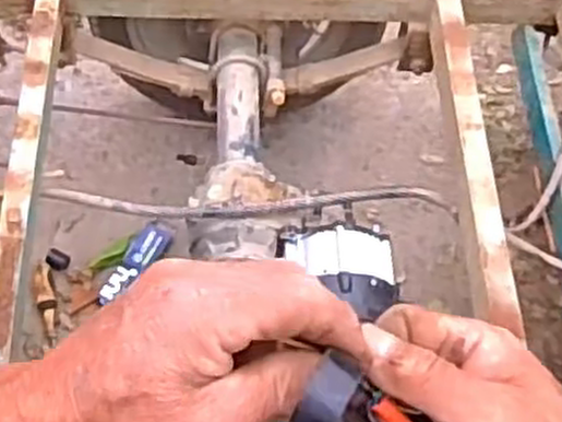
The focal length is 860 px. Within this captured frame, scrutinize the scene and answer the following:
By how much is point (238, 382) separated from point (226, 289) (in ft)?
0.114

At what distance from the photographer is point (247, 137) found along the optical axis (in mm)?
1116

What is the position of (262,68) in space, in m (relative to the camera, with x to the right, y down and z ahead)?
(-0.027, -0.196, 1.197)

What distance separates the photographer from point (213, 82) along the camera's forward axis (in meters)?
1.214

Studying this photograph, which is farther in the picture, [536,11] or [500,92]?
[500,92]

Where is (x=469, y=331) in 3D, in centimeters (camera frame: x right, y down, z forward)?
(7.8, 5.0, 36.2)

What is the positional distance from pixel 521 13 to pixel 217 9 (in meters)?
0.386

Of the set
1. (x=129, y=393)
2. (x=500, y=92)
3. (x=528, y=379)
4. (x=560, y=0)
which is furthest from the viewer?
(x=500, y=92)

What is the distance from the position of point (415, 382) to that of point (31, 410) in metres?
0.148

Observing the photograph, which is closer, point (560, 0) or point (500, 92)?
point (560, 0)

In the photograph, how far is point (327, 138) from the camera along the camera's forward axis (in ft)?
4.639

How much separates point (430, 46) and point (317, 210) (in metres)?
0.295

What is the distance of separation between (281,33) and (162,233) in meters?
0.338

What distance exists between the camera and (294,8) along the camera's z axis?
1.120 m

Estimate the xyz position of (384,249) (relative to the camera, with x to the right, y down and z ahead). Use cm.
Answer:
(11.7, 4.5, 99.6)

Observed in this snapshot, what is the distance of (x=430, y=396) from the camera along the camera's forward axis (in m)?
0.335

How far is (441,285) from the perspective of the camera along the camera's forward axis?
127.0cm

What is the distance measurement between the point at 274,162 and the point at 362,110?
17.9 centimetres

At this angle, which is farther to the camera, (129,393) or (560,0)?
(560,0)

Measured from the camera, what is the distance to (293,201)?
1009 mm

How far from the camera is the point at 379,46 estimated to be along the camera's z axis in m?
1.230

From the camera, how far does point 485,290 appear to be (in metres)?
0.892

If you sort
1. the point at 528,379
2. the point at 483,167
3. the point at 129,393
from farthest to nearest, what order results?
the point at 483,167
the point at 528,379
the point at 129,393
